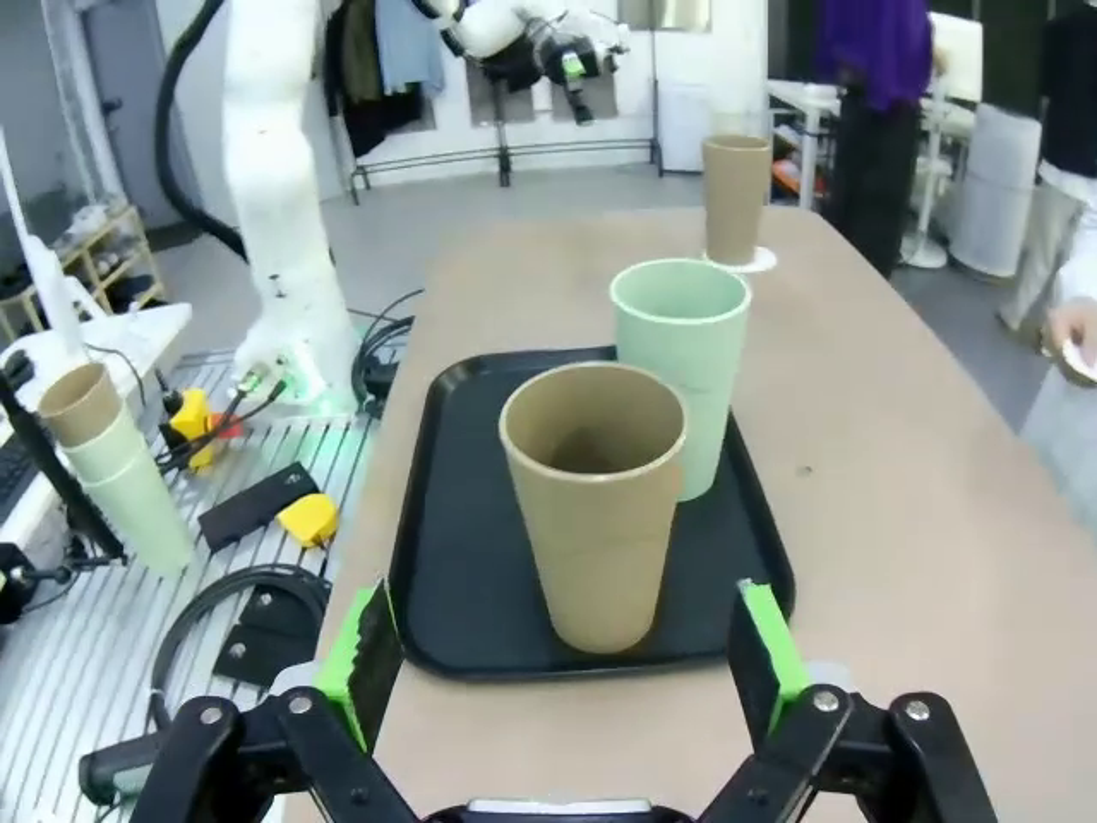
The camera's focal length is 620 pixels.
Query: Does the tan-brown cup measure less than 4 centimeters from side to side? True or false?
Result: false
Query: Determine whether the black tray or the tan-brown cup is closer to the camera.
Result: the tan-brown cup
